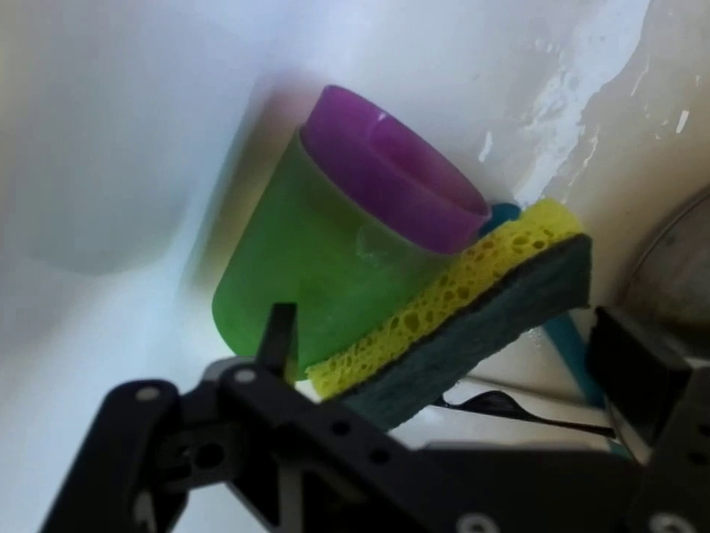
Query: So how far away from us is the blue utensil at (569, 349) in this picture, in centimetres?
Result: 27.5 cm
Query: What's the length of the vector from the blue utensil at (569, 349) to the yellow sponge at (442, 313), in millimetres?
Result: 117 mm
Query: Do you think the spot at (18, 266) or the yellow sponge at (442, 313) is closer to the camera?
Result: the yellow sponge at (442, 313)
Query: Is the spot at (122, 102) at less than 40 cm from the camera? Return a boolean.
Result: true
